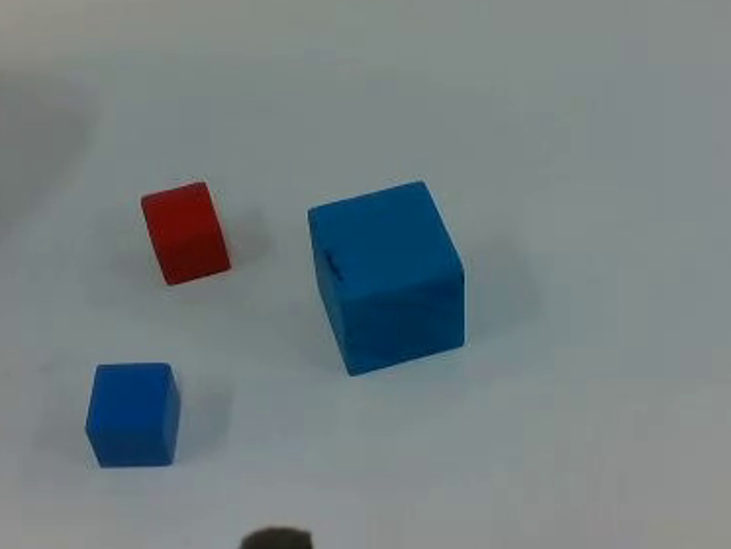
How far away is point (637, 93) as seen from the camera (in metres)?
0.57

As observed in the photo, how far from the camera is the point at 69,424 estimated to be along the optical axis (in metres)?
0.47

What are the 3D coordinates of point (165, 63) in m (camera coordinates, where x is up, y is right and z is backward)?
(0.107, -0.102, -0.609)

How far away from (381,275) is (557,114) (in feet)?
0.55

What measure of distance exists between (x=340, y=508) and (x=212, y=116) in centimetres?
22.8

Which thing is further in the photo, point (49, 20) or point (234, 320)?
point (49, 20)

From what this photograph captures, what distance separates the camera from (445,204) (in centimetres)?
53.2

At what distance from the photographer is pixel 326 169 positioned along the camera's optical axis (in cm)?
55.2

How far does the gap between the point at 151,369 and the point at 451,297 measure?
0.12 m

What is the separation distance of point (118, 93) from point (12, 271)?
4.74 inches

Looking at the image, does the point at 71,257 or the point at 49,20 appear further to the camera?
the point at 49,20

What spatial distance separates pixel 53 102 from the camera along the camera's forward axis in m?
0.59

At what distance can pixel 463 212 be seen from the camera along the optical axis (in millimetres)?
527

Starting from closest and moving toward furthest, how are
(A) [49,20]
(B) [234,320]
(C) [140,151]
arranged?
(B) [234,320], (C) [140,151], (A) [49,20]

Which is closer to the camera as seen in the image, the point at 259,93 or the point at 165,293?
the point at 165,293

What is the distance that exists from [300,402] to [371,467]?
0.04m

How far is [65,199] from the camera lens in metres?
0.55

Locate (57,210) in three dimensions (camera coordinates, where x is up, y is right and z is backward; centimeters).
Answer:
(2.9, -14.0, -54.5)

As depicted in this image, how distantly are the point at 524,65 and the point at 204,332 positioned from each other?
8.47 inches

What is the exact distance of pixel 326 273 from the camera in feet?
1.51

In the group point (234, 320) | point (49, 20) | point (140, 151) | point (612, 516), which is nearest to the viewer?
point (612, 516)

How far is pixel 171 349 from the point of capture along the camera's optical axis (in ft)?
1.60

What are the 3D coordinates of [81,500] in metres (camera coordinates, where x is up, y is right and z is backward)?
(-0.084, -0.105, -0.444)
